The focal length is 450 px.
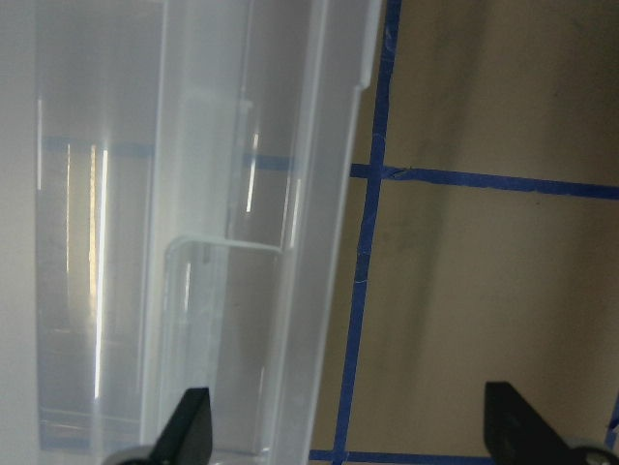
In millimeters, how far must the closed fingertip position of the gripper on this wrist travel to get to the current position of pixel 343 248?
183

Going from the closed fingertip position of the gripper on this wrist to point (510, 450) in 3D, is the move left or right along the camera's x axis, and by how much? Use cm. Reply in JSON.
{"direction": "right", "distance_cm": 4.4}

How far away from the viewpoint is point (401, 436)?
378mm

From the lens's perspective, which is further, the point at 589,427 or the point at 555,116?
the point at 589,427

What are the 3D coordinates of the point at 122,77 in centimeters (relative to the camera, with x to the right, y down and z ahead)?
(-12.2, -9.9, 28.9)

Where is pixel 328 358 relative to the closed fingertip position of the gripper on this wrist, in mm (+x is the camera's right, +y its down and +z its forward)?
(2, 43, 197)

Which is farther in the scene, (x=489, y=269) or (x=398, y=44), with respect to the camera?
(x=489, y=269)

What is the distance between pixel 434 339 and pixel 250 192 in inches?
7.32

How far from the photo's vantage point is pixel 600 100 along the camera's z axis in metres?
0.321

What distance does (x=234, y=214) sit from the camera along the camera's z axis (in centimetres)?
32.3

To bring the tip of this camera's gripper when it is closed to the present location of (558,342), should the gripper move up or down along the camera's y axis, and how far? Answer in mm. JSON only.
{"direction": "down", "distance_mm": 32}

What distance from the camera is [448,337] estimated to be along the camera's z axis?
359 mm

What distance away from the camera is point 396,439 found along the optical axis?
0.378m

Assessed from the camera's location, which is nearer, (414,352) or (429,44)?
(429,44)

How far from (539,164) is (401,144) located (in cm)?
10.4

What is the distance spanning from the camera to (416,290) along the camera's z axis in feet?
1.141

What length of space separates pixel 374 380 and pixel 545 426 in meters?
0.258

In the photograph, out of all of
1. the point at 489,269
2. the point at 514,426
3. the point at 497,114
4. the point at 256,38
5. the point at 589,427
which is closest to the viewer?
the point at 514,426

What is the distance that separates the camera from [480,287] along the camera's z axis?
1.149 ft

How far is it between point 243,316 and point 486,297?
18.9cm

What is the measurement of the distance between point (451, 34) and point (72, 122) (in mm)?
259

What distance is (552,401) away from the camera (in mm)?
378

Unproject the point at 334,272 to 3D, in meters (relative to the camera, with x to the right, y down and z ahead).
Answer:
(0.017, 0.030, 0.341)

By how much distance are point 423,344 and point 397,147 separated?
0.157 m

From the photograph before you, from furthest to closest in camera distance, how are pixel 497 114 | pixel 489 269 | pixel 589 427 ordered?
1. pixel 589 427
2. pixel 489 269
3. pixel 497 114

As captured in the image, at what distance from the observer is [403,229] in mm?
336

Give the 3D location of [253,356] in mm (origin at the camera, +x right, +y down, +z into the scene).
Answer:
(-45, 97, 352)
